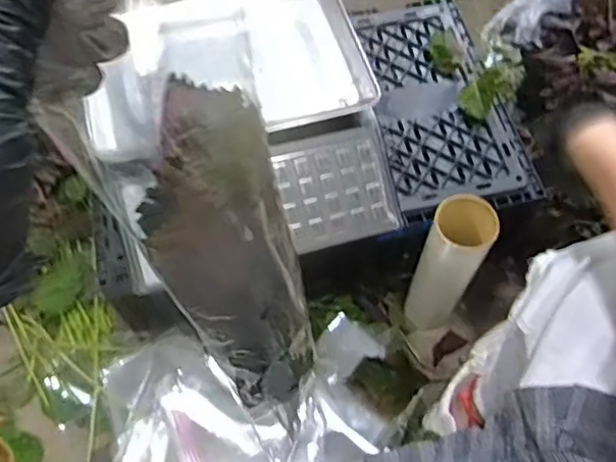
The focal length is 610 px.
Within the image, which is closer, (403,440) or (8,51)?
(8,51)

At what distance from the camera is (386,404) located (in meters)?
0.86

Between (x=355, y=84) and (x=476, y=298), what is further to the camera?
(x=476, y=298)

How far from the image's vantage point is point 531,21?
1.10 m

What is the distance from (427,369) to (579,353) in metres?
0.42

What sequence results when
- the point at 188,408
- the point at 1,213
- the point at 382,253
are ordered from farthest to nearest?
the point at 382,253 > the point at 188,408 > the point at 1,213

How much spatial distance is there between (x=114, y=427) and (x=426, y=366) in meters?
0.46

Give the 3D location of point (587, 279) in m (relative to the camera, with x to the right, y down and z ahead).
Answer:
(0.244, 0.043, 0.518)

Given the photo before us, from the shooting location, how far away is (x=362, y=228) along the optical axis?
74.1 cm

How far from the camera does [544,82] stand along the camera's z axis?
1013mm

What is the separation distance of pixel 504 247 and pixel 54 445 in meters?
0.76

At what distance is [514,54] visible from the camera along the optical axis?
1083 mm

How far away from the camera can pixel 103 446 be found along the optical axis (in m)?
0.86

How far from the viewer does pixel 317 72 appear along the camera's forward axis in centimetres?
76.4

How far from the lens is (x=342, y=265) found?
934 mm

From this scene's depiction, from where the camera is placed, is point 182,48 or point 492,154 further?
point 492,154

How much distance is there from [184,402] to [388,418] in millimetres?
284

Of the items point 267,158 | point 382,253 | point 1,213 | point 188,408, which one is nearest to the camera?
point 1,213

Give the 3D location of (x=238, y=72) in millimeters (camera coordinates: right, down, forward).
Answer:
(-85, -193, 747)

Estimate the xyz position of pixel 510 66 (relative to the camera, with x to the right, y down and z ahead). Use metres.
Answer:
(0.372, -0.302, 1.097)

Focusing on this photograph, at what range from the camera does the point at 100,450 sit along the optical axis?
85.8cm

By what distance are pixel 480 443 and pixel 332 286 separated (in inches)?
15.37

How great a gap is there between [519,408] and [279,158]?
1.256 feet
